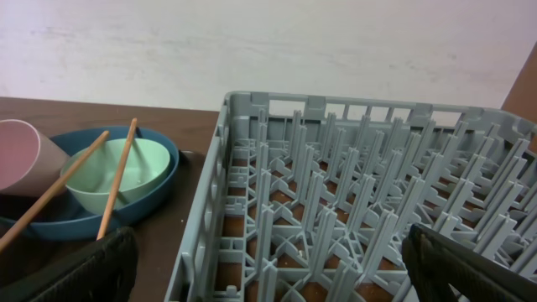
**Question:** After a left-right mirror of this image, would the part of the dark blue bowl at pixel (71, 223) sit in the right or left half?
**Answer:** right

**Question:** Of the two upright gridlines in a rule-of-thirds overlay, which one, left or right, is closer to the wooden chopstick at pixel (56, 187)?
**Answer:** left

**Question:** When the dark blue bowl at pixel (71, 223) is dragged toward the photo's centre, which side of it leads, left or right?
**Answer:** right

